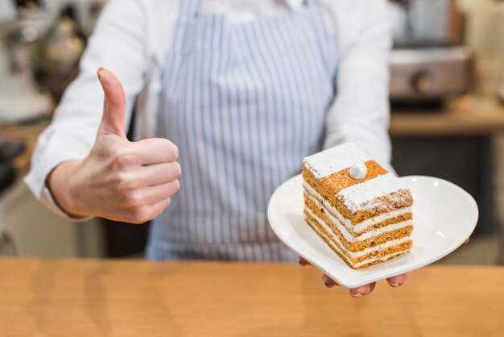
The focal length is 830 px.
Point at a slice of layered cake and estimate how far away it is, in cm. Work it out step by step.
Position in the image: (356, 206)
Edges: (314, 155), (396, 255)
Size in the image = √((396 − 314)² + (255 − 155)²) = 129 px
Physical size ≈ 10.8 cm
Distance from the camera = focal length × physical size ÷ size in the image = 830 × 10.8 ÷ 129 = 69.5 cm
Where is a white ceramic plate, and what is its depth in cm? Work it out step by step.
Position in the image: (427, 235)
Edges: (278, 236), (476, 222)
Size in the image = √((476 − 278)² + (236 − 222)²) = 198 px
Physical size ≈ 17.0 cm
Distance from the camera = focal length × physical size ÷ size in the image = 830 × 17.0 ÷ 198 = 71.3 cm
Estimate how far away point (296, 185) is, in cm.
77.5
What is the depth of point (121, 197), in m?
0.69
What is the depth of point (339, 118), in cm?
94.1
